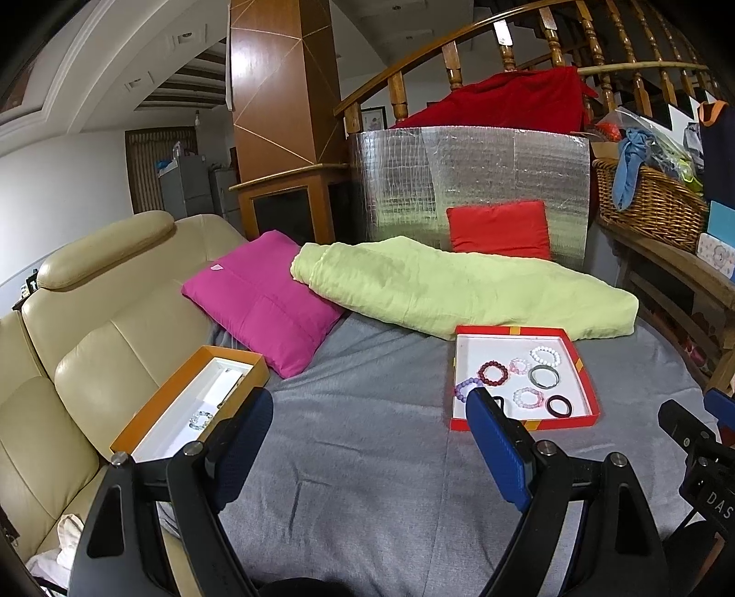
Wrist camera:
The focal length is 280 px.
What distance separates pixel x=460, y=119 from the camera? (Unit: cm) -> Approximately 85.7 centimeters
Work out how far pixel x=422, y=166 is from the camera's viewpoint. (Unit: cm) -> Approximately 99.7 centimeters
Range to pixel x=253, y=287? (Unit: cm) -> Approximately 63.9 centimeters
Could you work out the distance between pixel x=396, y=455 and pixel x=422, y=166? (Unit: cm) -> Approximately 102.5 centimeters
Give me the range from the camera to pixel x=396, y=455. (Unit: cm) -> Approximately 38.2 centimeters
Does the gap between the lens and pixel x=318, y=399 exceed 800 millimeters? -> Nope
